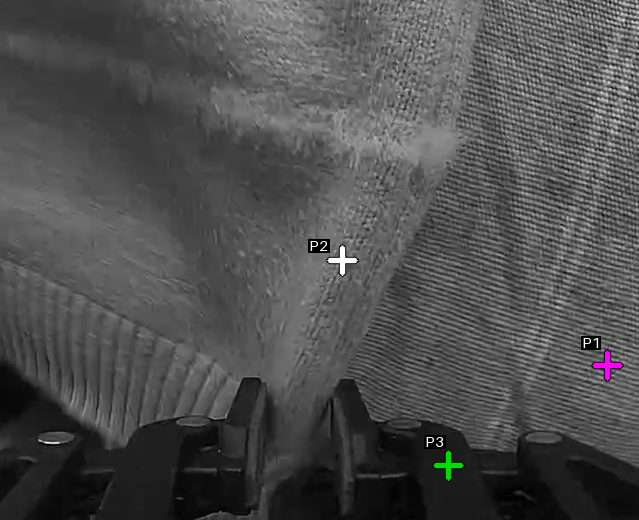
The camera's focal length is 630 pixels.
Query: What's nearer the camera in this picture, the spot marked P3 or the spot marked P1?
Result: the spot marked P3
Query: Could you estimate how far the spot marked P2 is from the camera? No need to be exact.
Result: 134 millimeters
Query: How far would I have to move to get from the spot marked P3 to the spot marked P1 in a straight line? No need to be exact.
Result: 91 millimeters
